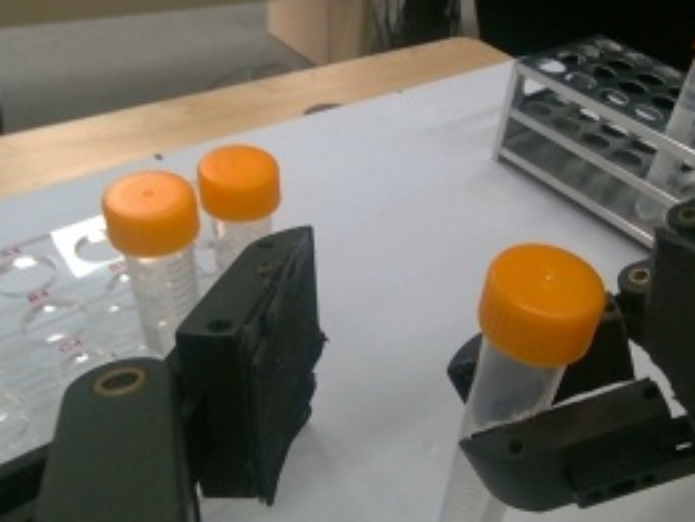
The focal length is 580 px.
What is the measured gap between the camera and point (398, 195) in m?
0.362

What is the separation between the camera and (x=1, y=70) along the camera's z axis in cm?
193.0

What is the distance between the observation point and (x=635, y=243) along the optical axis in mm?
339

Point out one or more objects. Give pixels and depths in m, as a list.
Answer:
- tube (517, 342): 0.095 m

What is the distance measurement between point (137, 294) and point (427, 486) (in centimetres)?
13.1

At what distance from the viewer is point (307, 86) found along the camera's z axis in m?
0.510

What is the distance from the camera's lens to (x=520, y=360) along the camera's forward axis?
9.7 centimetres

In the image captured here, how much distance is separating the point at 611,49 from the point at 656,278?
366mm

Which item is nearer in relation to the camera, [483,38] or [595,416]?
[595,416]

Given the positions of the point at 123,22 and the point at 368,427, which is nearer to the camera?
the point at 368,427

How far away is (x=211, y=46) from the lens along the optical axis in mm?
2198

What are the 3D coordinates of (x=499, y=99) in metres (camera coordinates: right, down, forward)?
(0.128, -0.136, 0.474)

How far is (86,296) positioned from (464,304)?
6.90 inches

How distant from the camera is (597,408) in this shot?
0.103 m

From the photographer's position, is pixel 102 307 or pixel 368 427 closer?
pixel 102 307

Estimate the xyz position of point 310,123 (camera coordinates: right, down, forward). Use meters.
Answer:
(-0.025, -0.098, 0.419)

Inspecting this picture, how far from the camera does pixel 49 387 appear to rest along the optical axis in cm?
16.1

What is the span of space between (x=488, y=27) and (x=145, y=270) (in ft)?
4.864
